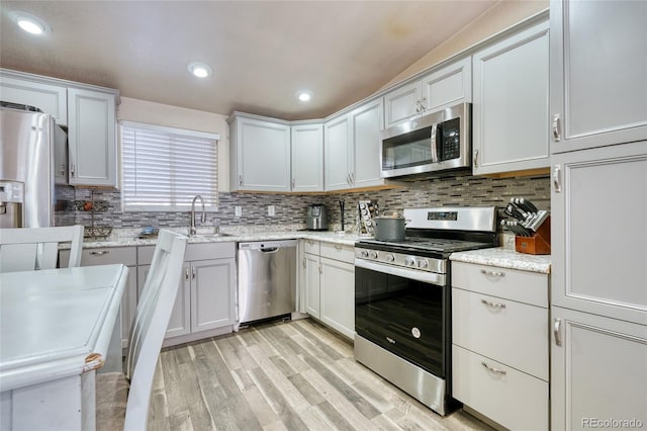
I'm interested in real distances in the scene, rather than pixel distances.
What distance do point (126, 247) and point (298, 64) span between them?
6.83 ft

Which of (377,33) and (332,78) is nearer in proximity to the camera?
(377,33)

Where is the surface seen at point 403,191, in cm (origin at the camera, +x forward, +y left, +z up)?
(272, -75, 22)

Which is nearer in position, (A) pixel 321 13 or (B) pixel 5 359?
(B) pixel 5 359

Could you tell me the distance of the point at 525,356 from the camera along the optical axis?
1338mm

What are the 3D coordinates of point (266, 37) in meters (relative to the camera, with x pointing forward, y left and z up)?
(2.24, 0.44, 1.36)

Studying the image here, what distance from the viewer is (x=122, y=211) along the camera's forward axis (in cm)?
275

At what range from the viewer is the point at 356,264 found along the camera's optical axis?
2.20 m

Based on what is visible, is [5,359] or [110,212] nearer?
[5,359]

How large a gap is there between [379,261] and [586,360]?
1.10 metres

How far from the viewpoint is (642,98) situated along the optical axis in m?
1.05

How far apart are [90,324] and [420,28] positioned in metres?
2.61

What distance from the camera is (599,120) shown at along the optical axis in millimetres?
1143

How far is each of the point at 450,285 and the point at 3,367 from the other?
169cm

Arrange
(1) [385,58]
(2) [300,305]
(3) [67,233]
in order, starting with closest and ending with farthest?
(3) [67,233]
(1) [385,58]
(2) [300,305]

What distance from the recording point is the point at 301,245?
3002 millimetres

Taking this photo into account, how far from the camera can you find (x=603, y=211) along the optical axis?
3.72 ft

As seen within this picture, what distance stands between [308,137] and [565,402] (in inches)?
115

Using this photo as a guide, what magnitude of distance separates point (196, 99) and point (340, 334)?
2.67m

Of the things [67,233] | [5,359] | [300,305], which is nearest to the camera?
[5,359]

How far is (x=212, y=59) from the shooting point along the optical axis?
2.42 metres

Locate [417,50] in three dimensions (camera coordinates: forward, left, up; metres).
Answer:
(2.46, -0.79, 1.40)

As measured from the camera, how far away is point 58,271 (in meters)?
1.28
